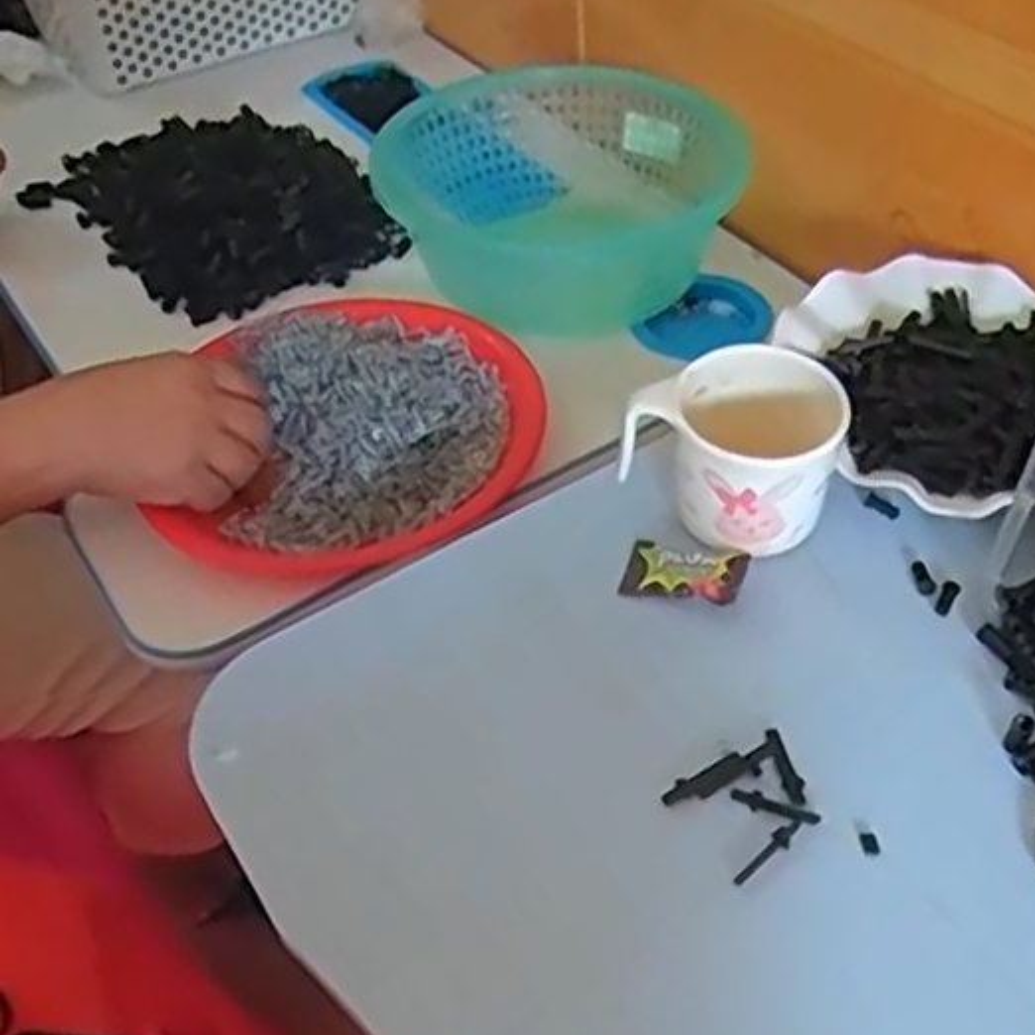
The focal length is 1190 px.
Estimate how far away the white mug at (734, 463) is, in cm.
53.4
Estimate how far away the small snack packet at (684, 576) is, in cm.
52.8
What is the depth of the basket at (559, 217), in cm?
81.0
